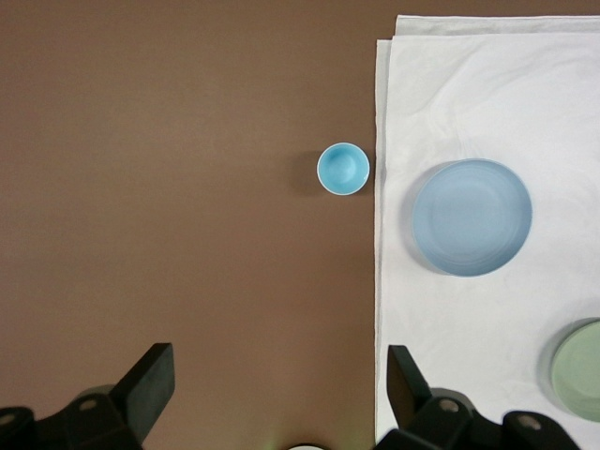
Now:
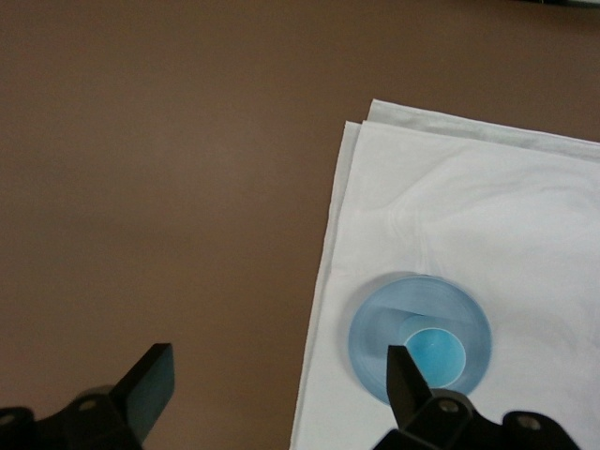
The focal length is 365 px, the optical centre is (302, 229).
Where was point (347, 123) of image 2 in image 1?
[378, 41]
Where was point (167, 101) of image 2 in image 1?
[213, 52]
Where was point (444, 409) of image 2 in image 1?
on the gripper
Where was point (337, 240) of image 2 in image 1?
[387, 146]
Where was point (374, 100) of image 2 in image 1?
[399, 16]
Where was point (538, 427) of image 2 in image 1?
on the gripper
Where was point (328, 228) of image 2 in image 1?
[377, 137]
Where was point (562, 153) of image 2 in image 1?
[566, 30]
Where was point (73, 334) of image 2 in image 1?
[167, 280]
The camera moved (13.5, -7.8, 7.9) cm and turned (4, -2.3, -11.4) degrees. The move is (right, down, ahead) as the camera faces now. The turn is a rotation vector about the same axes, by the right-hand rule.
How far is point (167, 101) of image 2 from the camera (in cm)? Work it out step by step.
Match in image 1: (213, 52)
Lens distortion: small
With the camera's turn undone = (213, 52) rotated by (-4, 2.3, 11.4) degrees = (264, 71)
Disparity in x = 264 − 167 = 97 px
Pixels from centre = 264 − 302 = -38 px
Depth = (focal length × move right − pixels from centre × move ahead) ÷ disparity = (365 × 13.5 − (-38) × 7.9) ÷ 97 = (4927.5 − (-300.2)) ÷ 97 = 5227.7 ÷ 97 = 53.9 cm
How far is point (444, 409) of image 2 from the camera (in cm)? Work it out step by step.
Match in image 1: it moves with the camera, so can't triangulate
Depth ≈ 10.4 cm
